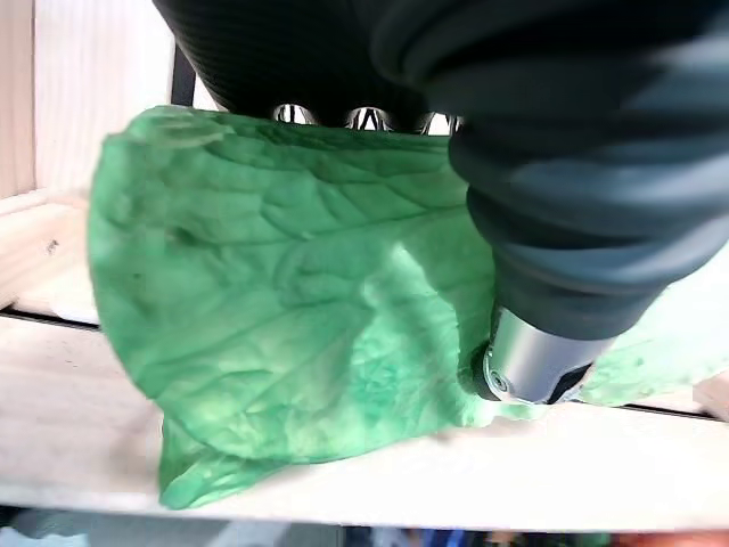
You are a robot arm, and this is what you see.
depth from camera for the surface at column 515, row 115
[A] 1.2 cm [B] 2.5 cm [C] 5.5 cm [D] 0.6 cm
[C]
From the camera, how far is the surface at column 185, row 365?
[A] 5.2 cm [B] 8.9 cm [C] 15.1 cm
[B]
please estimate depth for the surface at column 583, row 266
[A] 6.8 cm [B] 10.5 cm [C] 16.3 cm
[A]
